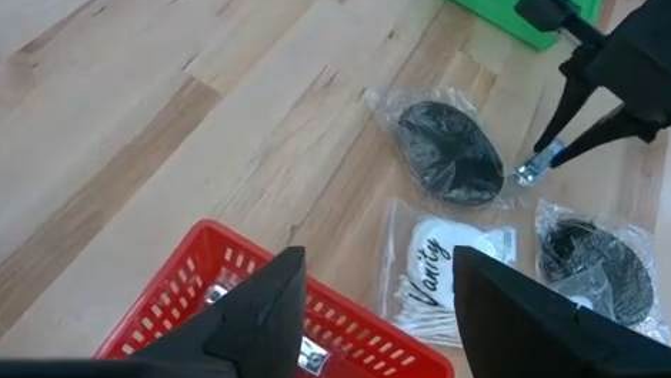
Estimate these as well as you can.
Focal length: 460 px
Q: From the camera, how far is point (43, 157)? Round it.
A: 0.29 m
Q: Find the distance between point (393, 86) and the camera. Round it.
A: 0.39 m
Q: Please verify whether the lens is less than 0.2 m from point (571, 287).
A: no
